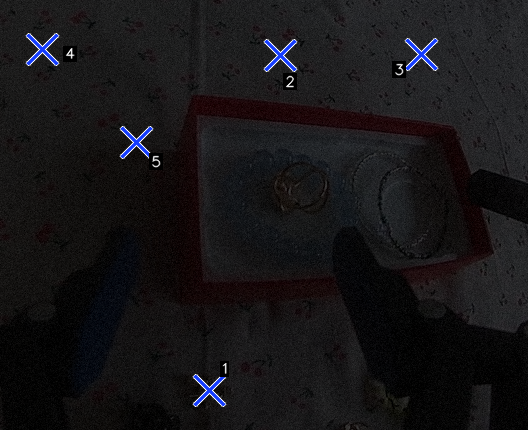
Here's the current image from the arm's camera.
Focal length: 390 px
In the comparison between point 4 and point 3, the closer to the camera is point 4.
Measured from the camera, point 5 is 8.3 inches away.
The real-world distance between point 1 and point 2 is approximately 8.9 inches.
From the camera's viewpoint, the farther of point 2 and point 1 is point 2.
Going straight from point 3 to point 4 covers 13.3 inches.
